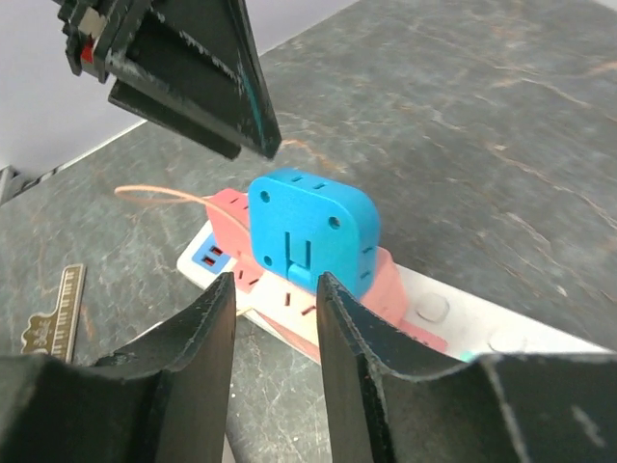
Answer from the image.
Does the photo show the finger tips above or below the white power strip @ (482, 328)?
above

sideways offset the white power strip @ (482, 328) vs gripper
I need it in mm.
right by 112 mm

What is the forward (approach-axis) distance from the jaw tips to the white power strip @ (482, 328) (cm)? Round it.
2 cm

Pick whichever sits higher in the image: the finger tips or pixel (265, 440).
the finger tips

